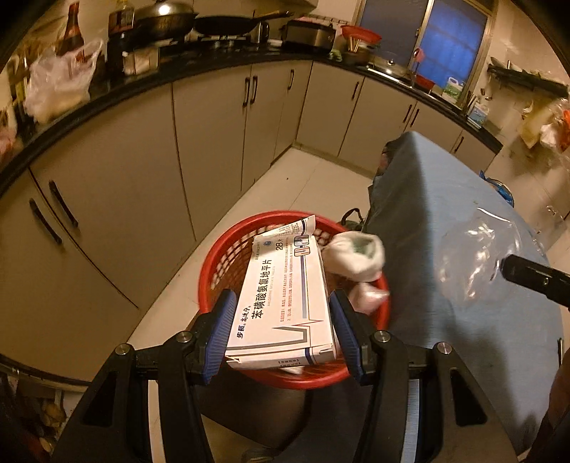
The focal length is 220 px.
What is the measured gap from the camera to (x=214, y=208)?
0.95m

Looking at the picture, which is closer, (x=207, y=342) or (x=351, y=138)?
(x=207, y=342)

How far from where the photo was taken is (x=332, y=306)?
0.11 m

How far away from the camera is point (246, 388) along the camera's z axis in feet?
0.96

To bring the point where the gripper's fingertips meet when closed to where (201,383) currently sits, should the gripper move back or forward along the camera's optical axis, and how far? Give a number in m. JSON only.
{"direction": "back", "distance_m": 0.065}

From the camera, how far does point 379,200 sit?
0.52 metres

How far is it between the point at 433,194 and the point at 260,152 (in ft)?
3.30

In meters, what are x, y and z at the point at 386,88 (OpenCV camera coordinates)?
(0.633, -0.917, 1.012)

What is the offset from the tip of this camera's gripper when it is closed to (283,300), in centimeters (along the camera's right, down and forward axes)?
(0.0, 0.2, -0.8)

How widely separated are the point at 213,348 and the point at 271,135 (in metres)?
1.24

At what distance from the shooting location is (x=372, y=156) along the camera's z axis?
1393 mm

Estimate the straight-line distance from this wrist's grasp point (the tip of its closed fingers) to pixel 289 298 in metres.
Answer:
0.008

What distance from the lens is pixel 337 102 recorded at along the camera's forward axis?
47.90 inches

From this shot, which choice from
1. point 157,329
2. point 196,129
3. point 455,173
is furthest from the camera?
point 157,329

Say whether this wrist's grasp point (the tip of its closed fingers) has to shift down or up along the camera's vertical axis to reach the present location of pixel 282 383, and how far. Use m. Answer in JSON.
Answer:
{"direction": "down", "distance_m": 0.091}

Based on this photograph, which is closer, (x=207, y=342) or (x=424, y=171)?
(x=207, y=342)

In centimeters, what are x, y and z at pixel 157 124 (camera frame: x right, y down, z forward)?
(-31.4, -27.9, 42.3)

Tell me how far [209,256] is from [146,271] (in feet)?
1.89

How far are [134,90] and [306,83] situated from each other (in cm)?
120.7

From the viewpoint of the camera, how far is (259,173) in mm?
1259

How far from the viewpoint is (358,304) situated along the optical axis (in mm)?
216

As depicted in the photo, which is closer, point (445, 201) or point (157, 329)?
point (445, 201)

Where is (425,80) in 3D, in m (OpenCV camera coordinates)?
(1.143, -1.266, 1.142)

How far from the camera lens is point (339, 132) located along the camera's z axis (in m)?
1.38

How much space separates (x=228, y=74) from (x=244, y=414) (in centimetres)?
87.0

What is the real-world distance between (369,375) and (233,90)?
821 millimetres

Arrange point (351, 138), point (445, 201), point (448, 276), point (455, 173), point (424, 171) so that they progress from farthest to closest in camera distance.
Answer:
point (351, 138) → point (455, 173) → point (424, 171) → point (445, 201) → point (448, 276)
